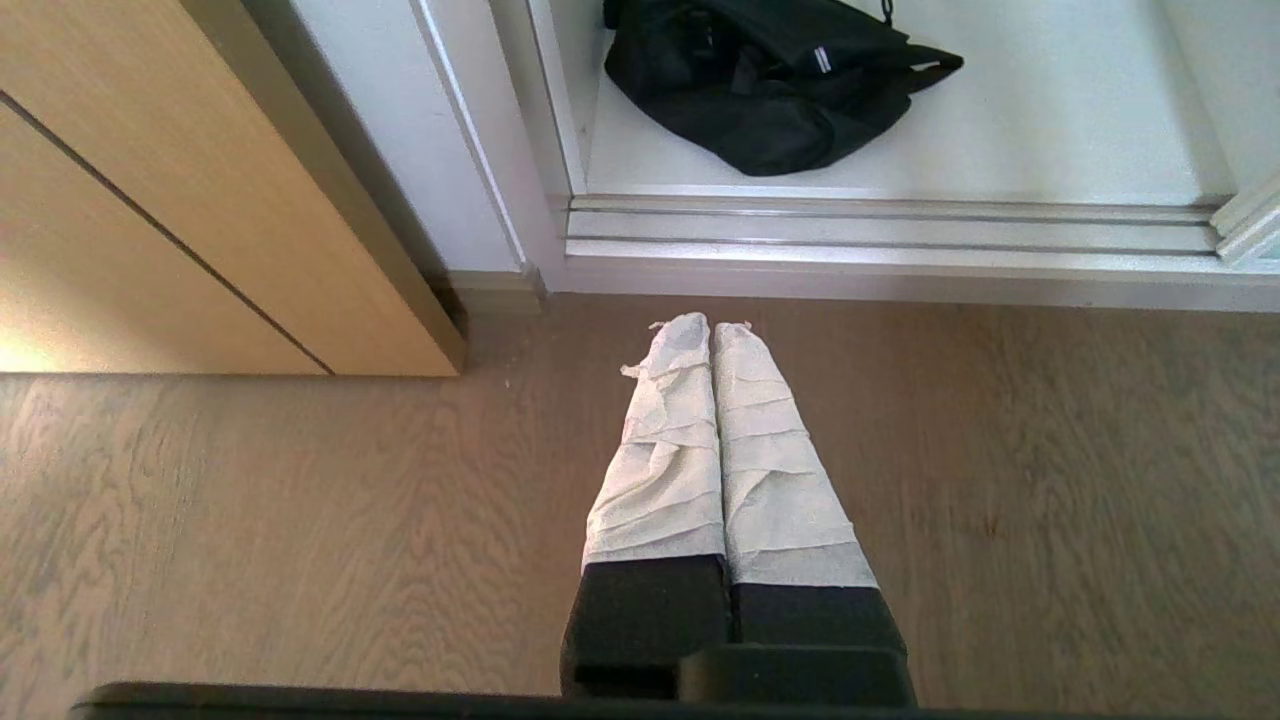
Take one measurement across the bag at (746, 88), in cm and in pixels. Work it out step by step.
Actual size ~ 39.2 cm
Edge pixels: (618, 88), (928, 88)
Size in the image = 928 - 618 = 310 px
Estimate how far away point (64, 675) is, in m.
0.691
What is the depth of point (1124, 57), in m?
0.839
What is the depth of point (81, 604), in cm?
72.0
